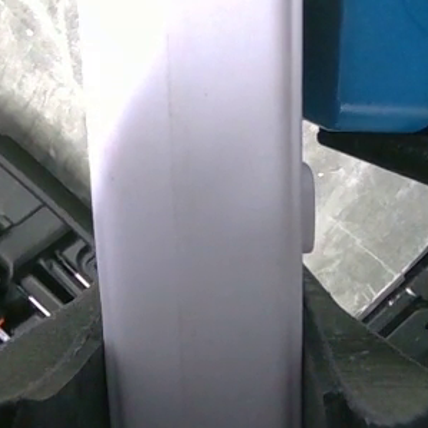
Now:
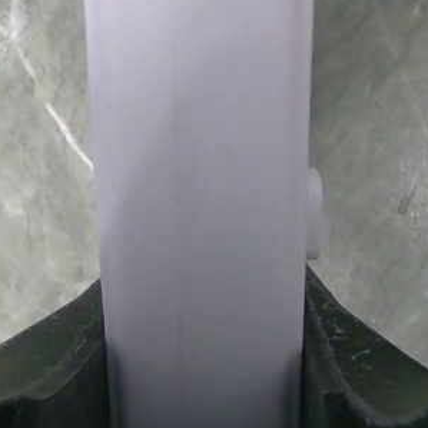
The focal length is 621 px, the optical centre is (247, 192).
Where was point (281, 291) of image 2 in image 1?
moved
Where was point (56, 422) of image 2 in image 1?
on the gripper
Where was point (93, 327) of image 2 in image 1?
on the gripper
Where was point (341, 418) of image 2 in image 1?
on the gripper
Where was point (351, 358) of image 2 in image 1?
on the gripper
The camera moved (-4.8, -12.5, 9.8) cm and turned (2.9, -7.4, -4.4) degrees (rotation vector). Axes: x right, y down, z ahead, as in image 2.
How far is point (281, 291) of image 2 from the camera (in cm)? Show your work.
Same point in image 1: it moved, so can't triangulate
Estimated depth ≈ 8.8 cm
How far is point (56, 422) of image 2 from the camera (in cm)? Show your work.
Same point in image 1: it moves with the camera, so can't triangulate
Estimated depth ≈ 7.0 cm
